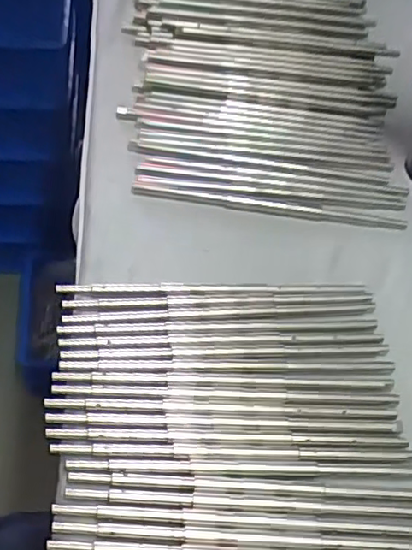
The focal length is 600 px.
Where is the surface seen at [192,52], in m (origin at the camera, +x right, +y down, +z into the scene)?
(-0.015, -0.193, 0.613)

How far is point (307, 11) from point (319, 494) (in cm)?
50.9

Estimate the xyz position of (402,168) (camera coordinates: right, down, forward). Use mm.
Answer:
(162, -81, 551)

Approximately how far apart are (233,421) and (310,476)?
0.178 feet

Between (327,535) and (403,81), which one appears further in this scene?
(403,81)

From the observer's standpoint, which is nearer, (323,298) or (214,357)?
(214,357)

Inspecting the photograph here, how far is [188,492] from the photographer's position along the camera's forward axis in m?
0.312

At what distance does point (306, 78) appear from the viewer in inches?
23.90

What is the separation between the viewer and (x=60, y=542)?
282 mm

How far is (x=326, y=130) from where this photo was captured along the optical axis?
0.565m

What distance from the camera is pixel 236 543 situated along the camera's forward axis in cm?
29.5

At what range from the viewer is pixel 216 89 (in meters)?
0.588

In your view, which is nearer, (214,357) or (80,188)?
(214,357)

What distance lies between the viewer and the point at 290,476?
33.0cm

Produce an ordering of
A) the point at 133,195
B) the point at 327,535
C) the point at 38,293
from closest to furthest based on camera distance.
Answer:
the point at 327,535
the point at 133,195
the point at 38,293

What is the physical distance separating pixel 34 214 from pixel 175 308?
3.132ft

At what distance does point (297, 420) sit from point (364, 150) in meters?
0.281

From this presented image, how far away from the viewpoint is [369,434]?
1.175 ft

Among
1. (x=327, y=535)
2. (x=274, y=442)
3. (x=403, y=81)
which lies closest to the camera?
(x=327, y=535)

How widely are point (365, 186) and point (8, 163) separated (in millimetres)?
875

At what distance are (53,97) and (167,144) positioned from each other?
698mm

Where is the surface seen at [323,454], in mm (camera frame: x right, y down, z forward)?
(69, 105, 344)

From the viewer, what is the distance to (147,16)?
0.657 meters
